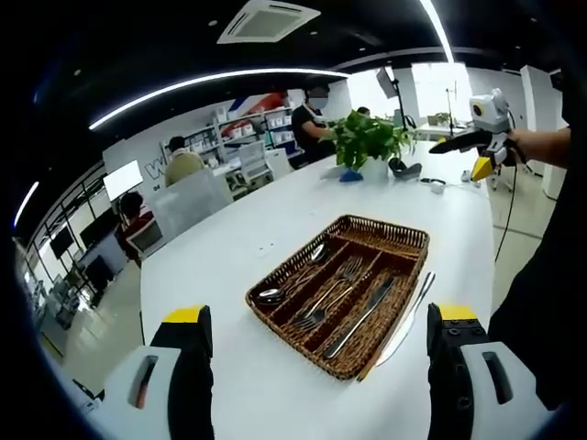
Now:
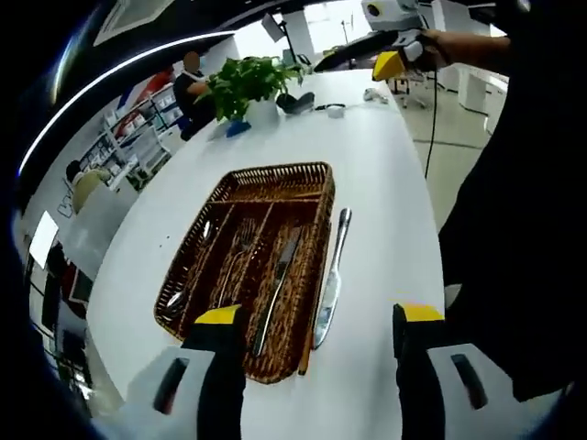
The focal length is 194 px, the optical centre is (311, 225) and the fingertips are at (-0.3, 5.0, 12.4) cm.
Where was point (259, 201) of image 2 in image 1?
[371, 246]
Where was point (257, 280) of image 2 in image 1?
[351, 303]
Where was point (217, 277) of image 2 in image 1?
[316, 291]
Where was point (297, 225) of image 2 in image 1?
[395, 274]
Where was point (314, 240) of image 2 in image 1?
[405, 289]
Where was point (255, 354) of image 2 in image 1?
[327, 355]
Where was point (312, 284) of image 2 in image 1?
[393, 319]
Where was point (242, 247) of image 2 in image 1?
[344, 276]
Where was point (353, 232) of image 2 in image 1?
[432, 290]
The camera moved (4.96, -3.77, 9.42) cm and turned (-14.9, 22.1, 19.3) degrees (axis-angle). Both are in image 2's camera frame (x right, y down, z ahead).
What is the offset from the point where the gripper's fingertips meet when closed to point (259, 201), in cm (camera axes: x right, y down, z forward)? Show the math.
Same point in image 1: (371, 246)
Lens distortion: too large to triangulate
Depth ≈ 32.2 cm
Right of the camera ≈ -9.1 cm
Down from the camera ≈ -4.2 cm
Offset = (right, down, depth) − fingertips = (-9.1, -4.2, 32.2) − (-0.3, 5.0, 12.4) = (-8.8, -9.2, 19.8) cm
If I closed now, would that point be between the fingertips? no
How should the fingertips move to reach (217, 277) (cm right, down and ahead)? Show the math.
Same point in image 1: (316, 291)
Lens distortion: too large to triangulate
Depth ≈ 29.4 cm
Right of the camera ≈ -16.1 cm
Down from the camera ≈ 8.8 cm
Offset = (right, down, depth) − fingertips = (-16.1, 8.8, 29.4) − (-0.3, 5.0, 12.4) = (-15.8, 3.8, 17.0) cm
If I closed now, would that point be between the fingertips? no
